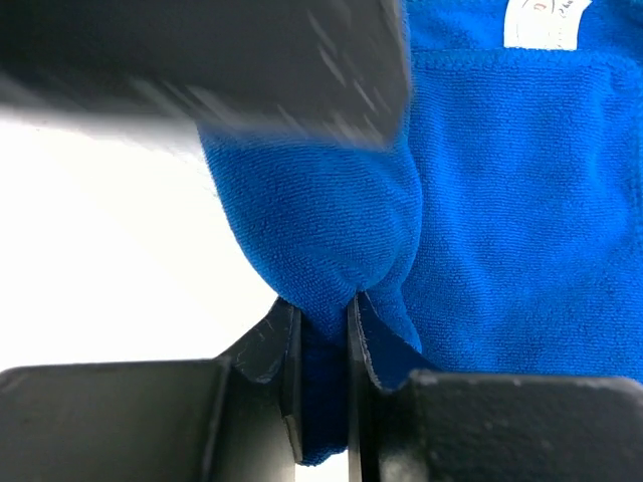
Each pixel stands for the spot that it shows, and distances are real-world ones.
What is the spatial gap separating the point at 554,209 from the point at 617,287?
3.7 centimetres

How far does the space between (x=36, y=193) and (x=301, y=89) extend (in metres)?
0.155

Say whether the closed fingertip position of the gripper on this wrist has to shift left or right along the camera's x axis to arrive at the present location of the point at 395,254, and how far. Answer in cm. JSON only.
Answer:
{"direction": "right", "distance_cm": 2.2}

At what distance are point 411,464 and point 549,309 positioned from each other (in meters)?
0.126

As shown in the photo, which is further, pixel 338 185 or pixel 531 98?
pixel 531 98

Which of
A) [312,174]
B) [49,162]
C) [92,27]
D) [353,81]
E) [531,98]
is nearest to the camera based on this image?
[92,27]

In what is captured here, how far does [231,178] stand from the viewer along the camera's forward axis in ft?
0.361

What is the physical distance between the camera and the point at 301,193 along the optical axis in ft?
0.357

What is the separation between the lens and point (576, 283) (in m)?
0.145

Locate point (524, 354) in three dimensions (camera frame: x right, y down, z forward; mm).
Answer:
(72, 40, 145)

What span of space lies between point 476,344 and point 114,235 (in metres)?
0.152

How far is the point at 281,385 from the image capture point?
60mm

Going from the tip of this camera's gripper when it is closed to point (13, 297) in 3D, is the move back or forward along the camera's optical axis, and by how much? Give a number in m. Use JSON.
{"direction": "forward", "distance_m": 0.021}

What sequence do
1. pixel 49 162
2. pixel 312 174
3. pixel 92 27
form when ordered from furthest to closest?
pixel 49 162 → pixel 312 174 → pixel 92 27

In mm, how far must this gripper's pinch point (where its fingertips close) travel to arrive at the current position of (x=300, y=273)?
41

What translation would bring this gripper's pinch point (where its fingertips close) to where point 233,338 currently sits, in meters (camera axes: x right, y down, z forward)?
(-0.040, 0.022, 0.022)

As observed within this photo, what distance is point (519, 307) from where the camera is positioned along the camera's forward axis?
0.482ft

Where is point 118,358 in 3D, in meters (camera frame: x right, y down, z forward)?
(-0.094, 0.050, 0.175)

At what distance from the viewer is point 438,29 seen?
0.469 feet

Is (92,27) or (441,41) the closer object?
(92,27)

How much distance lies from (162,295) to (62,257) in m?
0.045

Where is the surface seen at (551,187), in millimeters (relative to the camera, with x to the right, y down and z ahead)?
(80, -22, 142)

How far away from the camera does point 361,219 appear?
0.114 meters

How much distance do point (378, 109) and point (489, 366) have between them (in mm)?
113

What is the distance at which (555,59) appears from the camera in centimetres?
13.5

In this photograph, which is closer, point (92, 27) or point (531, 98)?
point (92, 27)

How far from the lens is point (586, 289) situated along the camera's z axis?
0.144 meters
